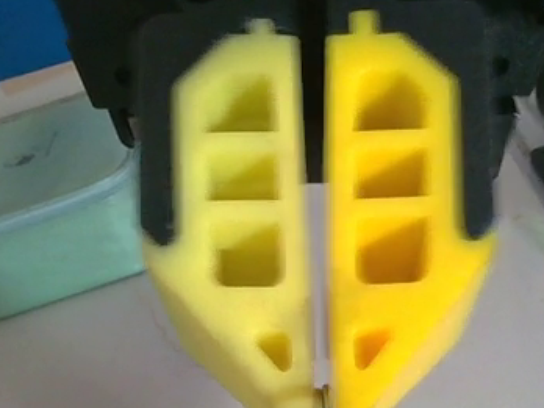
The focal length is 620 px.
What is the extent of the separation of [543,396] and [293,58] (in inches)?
11.36

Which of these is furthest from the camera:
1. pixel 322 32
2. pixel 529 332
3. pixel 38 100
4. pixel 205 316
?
pixel 38 100

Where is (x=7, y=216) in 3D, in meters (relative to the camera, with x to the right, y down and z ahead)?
(-0.205, 0.011, 0.492)

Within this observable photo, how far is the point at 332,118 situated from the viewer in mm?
95

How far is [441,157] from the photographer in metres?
0.09

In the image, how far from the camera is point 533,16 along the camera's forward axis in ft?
0.43

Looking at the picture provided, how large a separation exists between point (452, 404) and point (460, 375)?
21mm

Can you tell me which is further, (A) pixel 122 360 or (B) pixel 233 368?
(A) pixel 122 360

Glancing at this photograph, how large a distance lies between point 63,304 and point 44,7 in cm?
32.2

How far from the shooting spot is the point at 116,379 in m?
0.43

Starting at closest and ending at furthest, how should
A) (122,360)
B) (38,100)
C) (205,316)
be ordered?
(205,316)
(122,360)
(38,100)

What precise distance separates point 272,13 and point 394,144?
0.103 ft

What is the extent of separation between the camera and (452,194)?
3.55 inches

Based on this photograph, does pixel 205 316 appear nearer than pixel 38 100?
Yes

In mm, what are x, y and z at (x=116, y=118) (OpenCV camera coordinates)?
(-36, -20, 149)

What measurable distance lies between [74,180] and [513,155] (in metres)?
0.36

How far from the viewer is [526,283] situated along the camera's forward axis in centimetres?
38.8

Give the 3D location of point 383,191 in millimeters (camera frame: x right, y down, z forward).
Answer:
(18, -2, 98)

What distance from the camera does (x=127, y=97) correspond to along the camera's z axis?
0.14m

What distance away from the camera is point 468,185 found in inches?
3.57

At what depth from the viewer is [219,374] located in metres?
0.10
